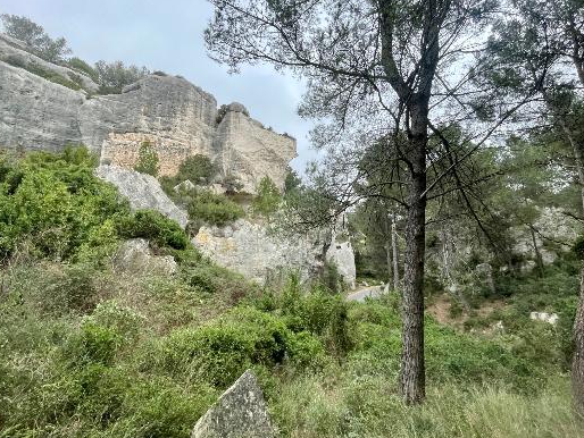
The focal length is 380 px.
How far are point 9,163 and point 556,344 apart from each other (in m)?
14.9

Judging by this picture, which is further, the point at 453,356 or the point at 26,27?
the point at 26,27

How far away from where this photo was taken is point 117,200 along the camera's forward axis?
1325cm

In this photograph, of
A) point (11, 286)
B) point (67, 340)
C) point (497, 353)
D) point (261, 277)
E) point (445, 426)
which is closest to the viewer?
point (445, 426)

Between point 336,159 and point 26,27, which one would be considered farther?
point 26,27

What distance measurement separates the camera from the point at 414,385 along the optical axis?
4.26 m

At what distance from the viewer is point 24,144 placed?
25.6 meters

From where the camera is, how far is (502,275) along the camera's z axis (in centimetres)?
1838

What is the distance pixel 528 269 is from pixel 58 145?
30221mm

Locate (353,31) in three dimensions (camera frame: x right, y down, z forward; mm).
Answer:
(769, -2335, 4733)

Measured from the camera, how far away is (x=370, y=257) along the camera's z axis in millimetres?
28376

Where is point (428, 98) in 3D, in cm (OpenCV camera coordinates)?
(170, -150, 474)

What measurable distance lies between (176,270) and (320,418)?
7.61m

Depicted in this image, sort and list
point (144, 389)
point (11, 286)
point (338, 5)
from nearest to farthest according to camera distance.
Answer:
point (144, 389), point (338, 5), point (11, 286)

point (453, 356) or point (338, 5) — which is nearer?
point (338, 5)

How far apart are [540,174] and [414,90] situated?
189 inches

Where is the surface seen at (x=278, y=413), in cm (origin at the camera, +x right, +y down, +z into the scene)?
(-13, 194, 384)

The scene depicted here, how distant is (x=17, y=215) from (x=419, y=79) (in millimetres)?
9400

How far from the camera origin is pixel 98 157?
88.0 ft

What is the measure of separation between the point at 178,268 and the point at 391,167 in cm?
721

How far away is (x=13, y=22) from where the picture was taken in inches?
1635

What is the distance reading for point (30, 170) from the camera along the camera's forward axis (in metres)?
11.7

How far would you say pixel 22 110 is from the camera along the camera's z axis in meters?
25.8
